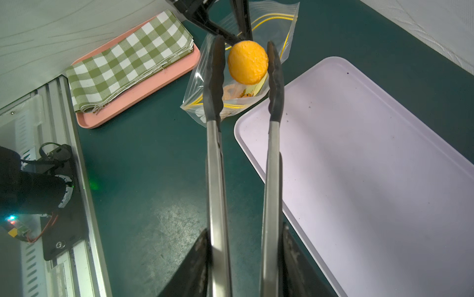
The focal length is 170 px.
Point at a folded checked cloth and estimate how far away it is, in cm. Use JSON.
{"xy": [128, 53], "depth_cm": 42.8}
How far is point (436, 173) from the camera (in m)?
0.262
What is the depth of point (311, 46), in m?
0.384
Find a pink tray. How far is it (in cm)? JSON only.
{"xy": [143, 89], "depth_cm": 39.1}
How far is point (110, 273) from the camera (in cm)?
27.3
